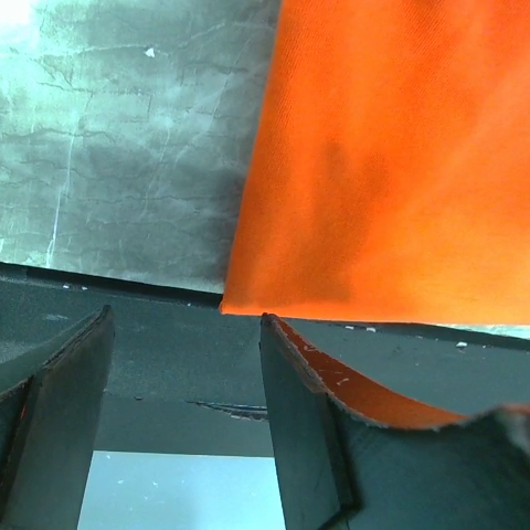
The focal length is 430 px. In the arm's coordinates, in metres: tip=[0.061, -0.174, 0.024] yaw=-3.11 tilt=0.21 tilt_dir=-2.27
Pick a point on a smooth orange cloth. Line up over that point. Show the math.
Smooth orange cloth: pixel (401, 193)
Spot straight below the gripper: (180, 280)
Error right in the image ≈ 0.072 m
Error up in the image ≈ 0.038 m
Image right, in the arm's axes = (cos(yaw), sin(yaw)) = (cos(-3.11), sin(-3.11)) = (-1.000, -0.032)
Image up, in the arm's axes = (-sin(yaw), cos(yaw)) = (0.032, -1.000)
Move = error right * image right + error up * image up = 0.072 * (-1.000, -0.032) + 0.038 * (0.032, -1.000) = (-0.071, -0.040) m
New position = tip + move = (0.061, -0.174) + (-0.071, -0.040) = (-0.010, -0.214) m
Length of the move = sqrt((-0.071)^2 + (-0.040)^2) = 0.081 m
Lined up before the move (within 0.02 m)? 0.081 >= 0.02, so no
